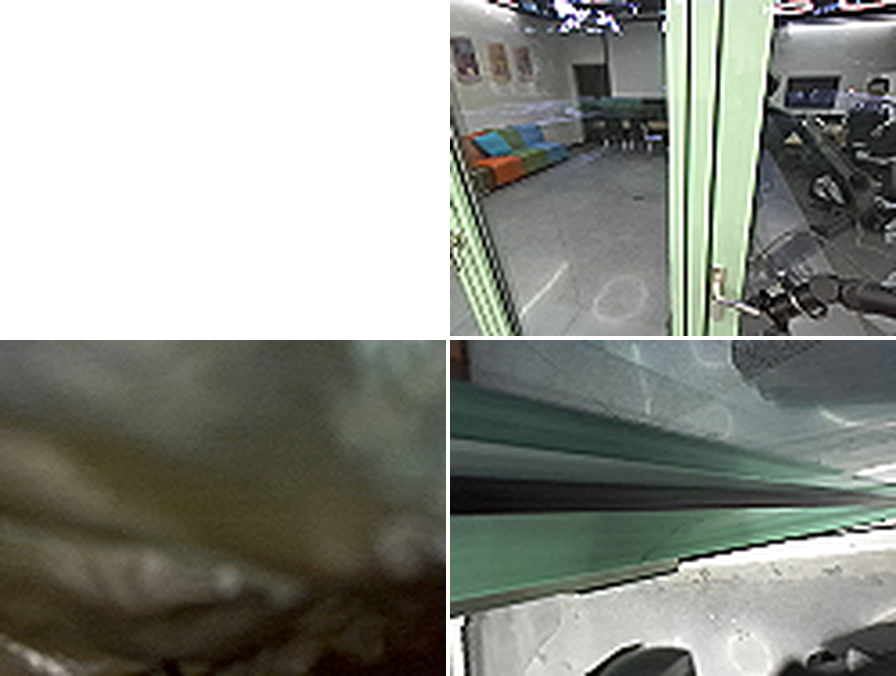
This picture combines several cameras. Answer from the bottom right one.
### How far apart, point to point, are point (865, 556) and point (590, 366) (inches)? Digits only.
37.6

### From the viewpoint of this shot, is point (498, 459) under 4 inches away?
No.

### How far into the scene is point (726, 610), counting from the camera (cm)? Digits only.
122.7

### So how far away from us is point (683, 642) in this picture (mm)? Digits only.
1374

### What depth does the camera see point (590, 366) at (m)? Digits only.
0.172

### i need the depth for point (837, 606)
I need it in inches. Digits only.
37.1

